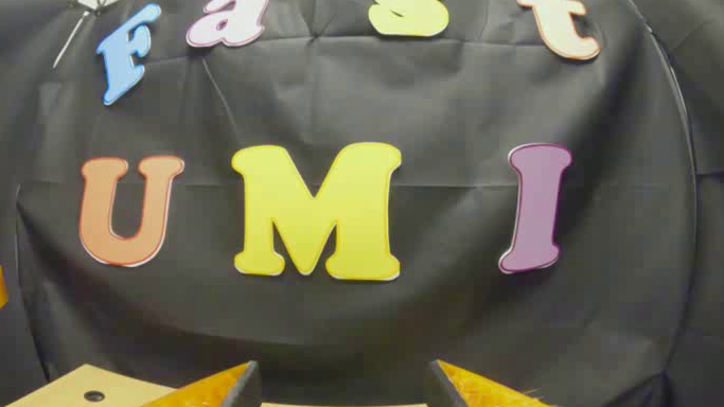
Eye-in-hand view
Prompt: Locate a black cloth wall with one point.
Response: (433, 104)

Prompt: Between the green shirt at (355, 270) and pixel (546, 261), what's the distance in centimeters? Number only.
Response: No green shirt in this image.

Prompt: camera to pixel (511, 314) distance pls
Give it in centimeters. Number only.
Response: 68.4

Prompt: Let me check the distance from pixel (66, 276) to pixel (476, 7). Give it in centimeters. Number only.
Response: 142.2

